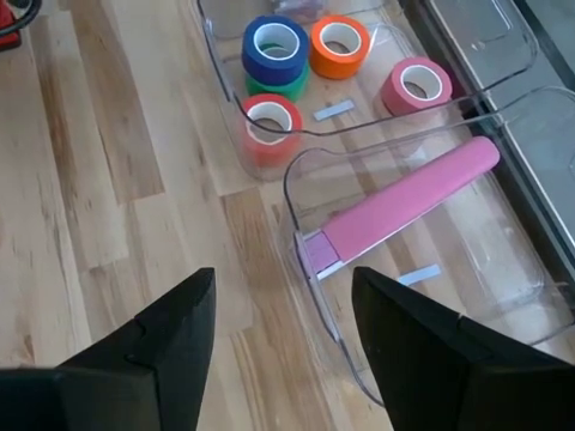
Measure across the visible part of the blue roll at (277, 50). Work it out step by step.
Real span ≈ 6.0 cm
Edges: (242, 50), (308, 50)
Span in pixels = 308 - 242 = 66 px
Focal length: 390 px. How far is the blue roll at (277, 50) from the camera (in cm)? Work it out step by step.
Depth = focal length · real span / span in pixels = 390 · 6.0 / 66 = 35.5 cm
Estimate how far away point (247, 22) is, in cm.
42.6
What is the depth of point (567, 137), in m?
0.315
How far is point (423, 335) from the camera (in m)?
0.071
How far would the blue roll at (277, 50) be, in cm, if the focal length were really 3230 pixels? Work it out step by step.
Depth = focal length · real span / span in pixels = 3230 · 6.0 / 66 = 293.6 cm
